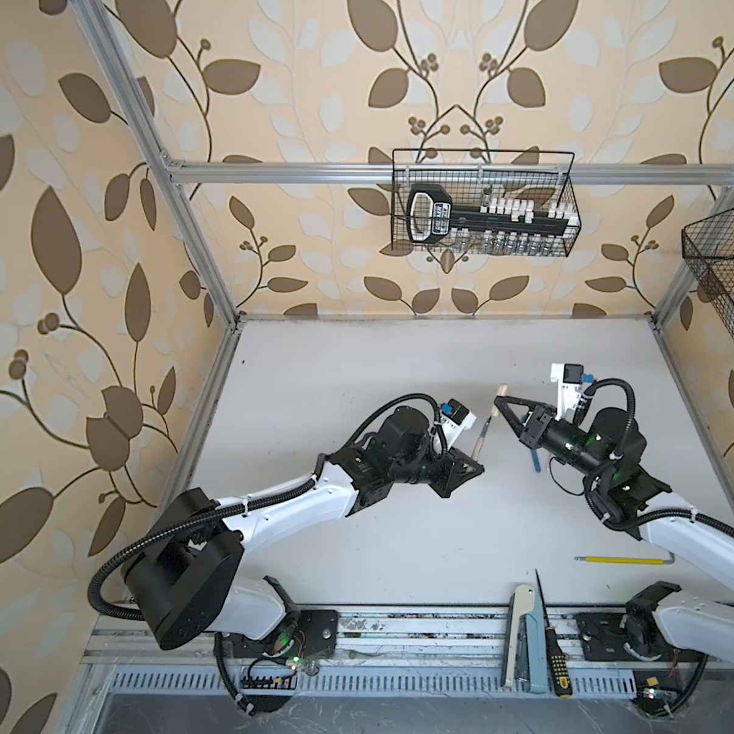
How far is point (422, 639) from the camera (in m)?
0.754
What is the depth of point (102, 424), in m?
0.783
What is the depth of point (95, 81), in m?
0.766
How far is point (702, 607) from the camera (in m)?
0.588
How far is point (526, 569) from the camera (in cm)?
82.3
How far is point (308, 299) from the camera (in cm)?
121.0
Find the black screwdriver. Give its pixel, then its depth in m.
(560, 677), 0.690 m
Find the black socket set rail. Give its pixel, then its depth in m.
(502, 224), 0.835 m
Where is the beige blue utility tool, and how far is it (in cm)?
(522, 612), 75.1 cm
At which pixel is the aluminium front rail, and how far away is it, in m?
(268, 656), 0.669 m
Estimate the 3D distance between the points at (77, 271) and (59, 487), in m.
0.339
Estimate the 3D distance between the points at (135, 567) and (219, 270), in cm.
86.1
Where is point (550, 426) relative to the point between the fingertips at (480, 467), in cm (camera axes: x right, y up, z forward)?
9.5, 8.4, -9.3
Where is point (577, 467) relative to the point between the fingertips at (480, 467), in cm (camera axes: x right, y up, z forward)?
12.9, 2.7, -11.7
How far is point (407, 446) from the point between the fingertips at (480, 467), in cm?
19.6
